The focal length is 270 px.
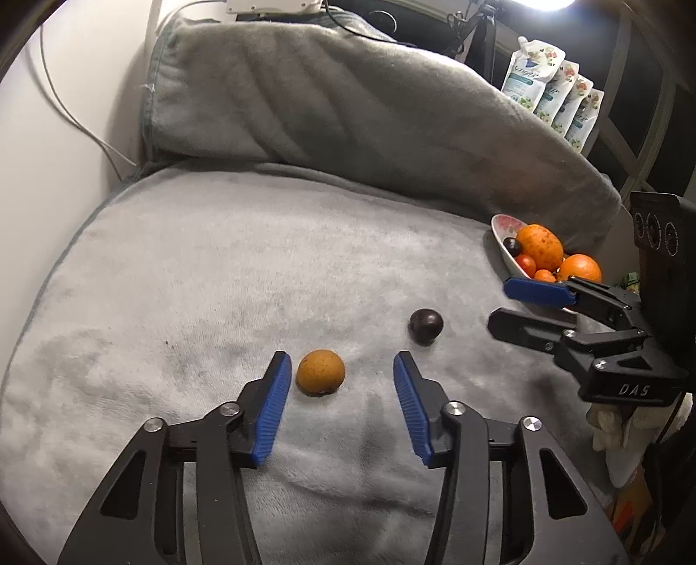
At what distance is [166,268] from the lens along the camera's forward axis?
0.558 feet

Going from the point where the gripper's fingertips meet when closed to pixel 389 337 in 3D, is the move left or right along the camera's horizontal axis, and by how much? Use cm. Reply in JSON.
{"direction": "right", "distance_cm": 3.2}

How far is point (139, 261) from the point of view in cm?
16.7

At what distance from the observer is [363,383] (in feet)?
0.500

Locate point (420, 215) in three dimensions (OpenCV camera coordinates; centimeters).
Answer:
(9.6, -9.1, 31.3)

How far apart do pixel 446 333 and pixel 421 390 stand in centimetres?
11.8

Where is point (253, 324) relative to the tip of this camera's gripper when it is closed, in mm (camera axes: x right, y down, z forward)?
(-56, -12, 32)

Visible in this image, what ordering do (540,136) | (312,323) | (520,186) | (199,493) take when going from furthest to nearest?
(520,186) → (540,136) → (312,323) → (199,493)

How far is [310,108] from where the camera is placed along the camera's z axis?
9.45 inches

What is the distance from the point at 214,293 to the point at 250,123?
213mm

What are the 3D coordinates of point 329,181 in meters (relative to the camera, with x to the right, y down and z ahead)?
(-0.016, -0.133, 0.310)

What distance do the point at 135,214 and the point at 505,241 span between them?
421mm

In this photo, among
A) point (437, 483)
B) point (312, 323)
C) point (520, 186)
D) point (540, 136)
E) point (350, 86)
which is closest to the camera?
point (437, 483)

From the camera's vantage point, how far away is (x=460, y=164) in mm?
285

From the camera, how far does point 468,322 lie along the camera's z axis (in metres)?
0.209

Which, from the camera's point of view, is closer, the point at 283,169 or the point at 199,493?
the point at 199,493

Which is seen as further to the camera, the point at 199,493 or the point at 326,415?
the point at 326,415

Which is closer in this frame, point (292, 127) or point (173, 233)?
point (173, 233)

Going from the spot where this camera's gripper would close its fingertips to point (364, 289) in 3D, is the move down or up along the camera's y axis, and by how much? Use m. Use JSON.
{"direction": "up", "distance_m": 0.034}

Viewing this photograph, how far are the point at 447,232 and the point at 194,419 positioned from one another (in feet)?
1.018

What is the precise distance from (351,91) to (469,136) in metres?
0.147

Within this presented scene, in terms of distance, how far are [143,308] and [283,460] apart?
0.432 ft

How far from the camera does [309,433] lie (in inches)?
4.85

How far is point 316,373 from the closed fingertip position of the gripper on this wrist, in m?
0.016

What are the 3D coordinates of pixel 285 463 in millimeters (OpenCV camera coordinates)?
(-28, 86, 109)

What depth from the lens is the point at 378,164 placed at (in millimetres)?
296

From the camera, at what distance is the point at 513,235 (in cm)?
32.8
